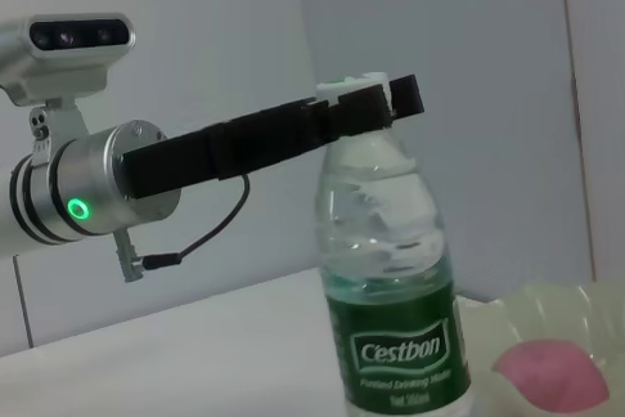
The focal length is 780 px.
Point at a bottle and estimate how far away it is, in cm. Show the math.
Location: (386, 265)
Edges: (329, 310), (453, 288)
Apparent span = √((453 − 329)² + (310 − 288)²) = 126 px
Real span ≈ 5.8 cm
Distance from the camera = focal length × real span / apparent span = 780 × 5.8 / 126 = 35.9 cm
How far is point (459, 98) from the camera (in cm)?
72.9
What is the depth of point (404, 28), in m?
0.784
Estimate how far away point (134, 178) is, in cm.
39.6
